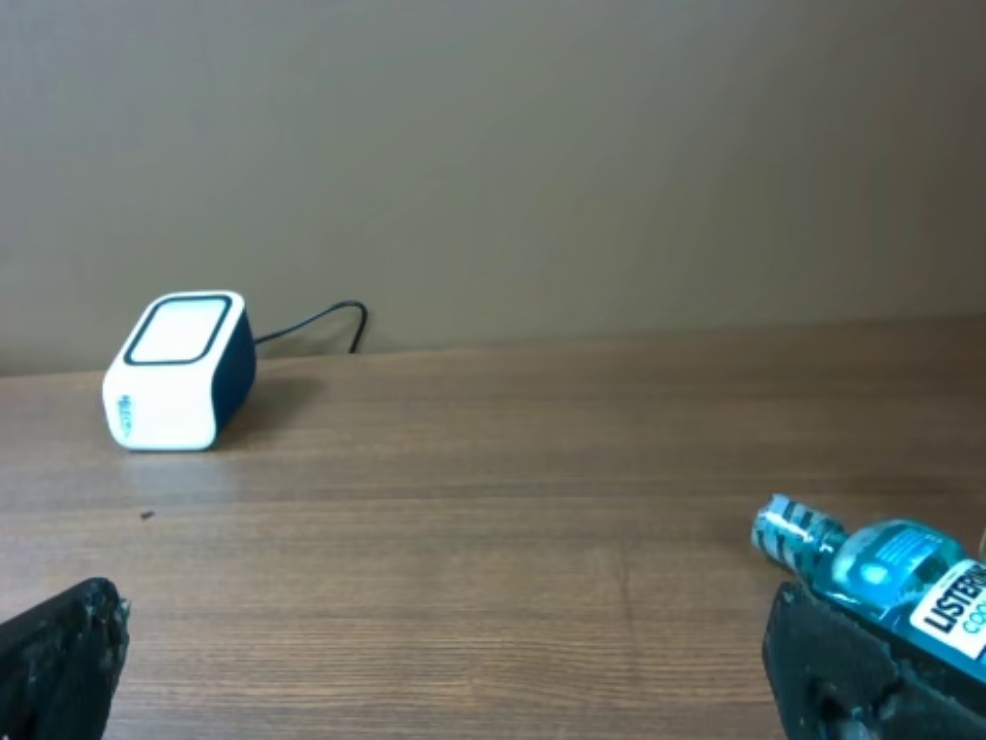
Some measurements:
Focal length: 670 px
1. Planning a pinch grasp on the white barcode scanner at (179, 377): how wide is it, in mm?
It measures about 109 millimetres.
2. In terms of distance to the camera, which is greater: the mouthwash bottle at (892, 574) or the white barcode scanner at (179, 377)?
I'd go with the white barcode scanner.
